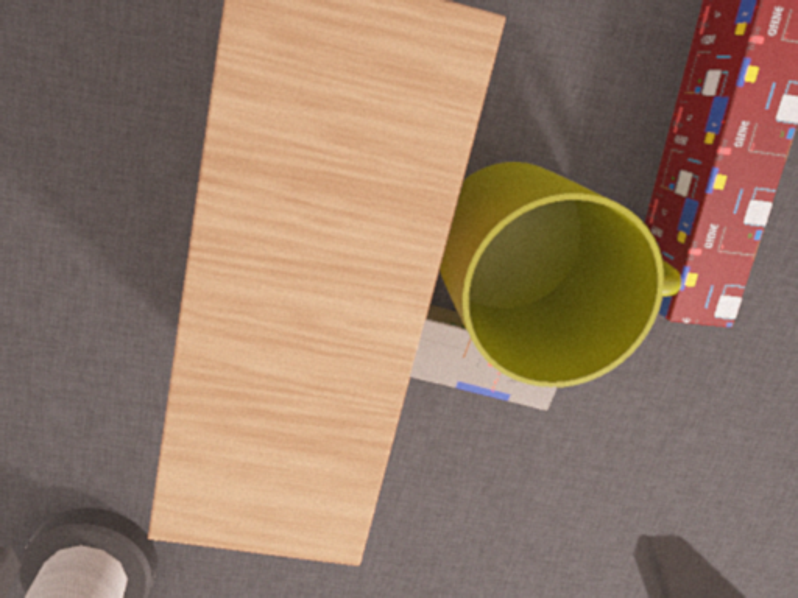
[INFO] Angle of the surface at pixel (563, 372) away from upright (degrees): 0
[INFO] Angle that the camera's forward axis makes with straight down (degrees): 20
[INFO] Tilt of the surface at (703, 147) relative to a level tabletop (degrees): 90
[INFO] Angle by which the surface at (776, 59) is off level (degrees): 0
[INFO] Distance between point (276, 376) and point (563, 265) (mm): 238
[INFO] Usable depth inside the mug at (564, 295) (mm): 108
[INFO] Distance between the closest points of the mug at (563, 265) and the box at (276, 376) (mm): 27
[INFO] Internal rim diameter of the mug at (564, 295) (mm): 94
